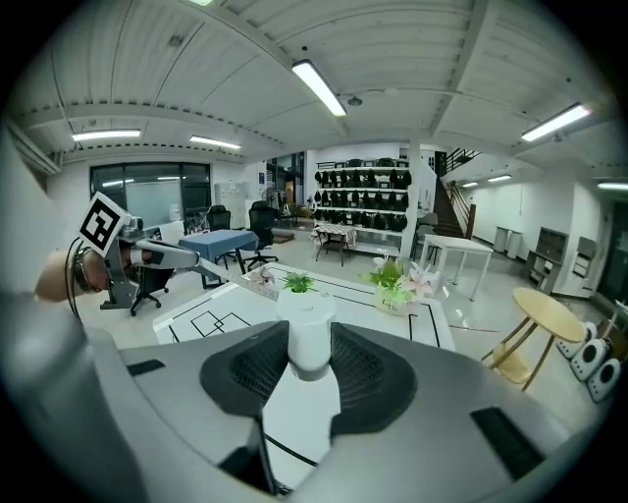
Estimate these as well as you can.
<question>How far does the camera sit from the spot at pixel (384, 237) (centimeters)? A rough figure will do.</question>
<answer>about 369 cm</answer>
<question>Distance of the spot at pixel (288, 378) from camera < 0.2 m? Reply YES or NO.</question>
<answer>NO</answer>
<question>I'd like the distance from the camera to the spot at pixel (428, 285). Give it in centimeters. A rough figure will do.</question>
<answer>about 30 cm</answer>
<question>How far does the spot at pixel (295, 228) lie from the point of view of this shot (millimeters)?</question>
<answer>about 5050 mm</answer>
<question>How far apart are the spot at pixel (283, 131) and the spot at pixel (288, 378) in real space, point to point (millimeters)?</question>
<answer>about 4165 mm</answer>
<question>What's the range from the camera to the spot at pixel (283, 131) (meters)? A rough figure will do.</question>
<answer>about 2.95 m</answer>
